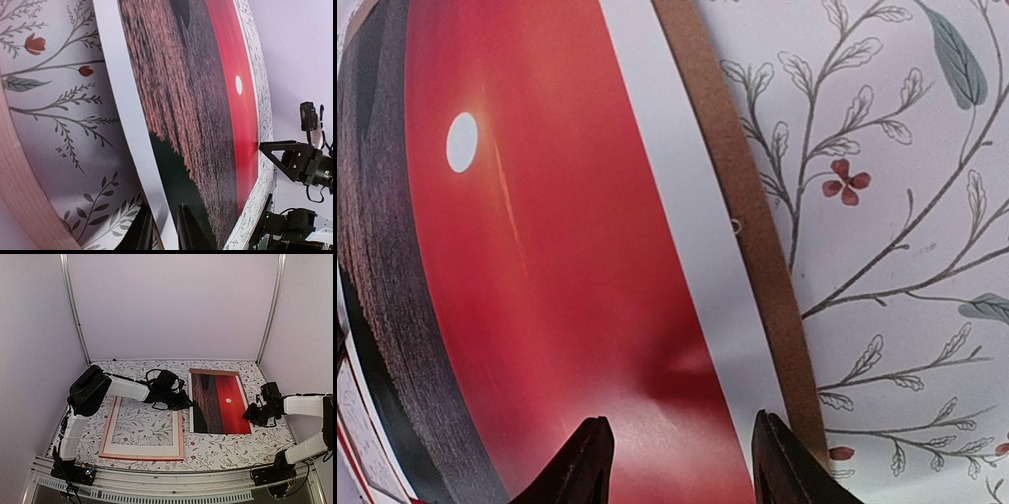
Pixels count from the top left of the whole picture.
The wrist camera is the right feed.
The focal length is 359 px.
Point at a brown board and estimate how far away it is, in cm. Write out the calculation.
Location: (746, 241)
Opposite edges: (737, 237), (774, 225)
Apparent size = sqrt((774 - 737)^2 + (237 - 225)^2) = 39 px
True size: about 1.0 cm
Depth = focal length * true size / apparent size = 359 * 1.0 / 39 = 9.2 cm
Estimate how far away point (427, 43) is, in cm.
14.2
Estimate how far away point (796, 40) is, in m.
0.08
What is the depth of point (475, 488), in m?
0.16
